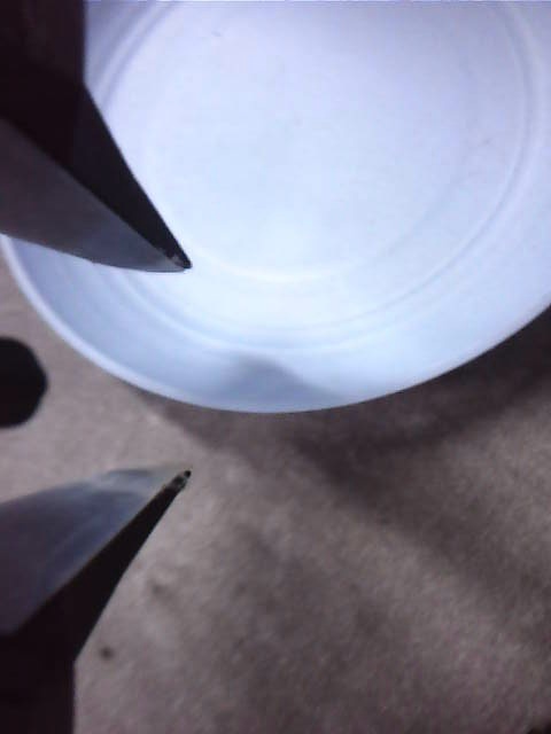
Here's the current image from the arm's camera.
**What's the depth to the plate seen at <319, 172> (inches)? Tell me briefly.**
Close to 6.6 in.

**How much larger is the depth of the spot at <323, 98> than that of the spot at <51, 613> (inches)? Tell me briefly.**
My estimate is 4.0 in.

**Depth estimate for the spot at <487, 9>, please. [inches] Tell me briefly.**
Maybe 6.2 in.

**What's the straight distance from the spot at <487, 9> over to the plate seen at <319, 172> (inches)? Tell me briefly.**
About 2.7 in, straight-line.

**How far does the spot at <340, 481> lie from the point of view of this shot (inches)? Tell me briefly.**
About 6.0 in.

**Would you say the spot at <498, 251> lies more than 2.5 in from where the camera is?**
Yes

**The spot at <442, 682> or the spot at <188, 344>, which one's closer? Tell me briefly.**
The spot at <442, 682> is in front.

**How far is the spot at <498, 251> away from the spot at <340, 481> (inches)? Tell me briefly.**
My estimate is 3.1 in.

